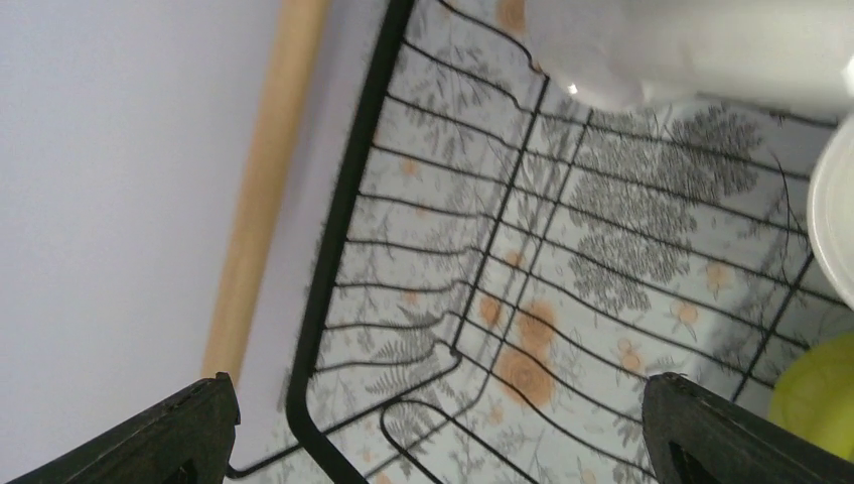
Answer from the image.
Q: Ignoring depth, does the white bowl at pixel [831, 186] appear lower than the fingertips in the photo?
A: No.
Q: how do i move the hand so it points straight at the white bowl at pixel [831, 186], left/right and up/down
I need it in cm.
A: The offset is 15.5 centimeters right and 1.9 centimeters up.
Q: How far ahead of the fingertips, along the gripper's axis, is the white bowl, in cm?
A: Approx. 9.3 centimeters.
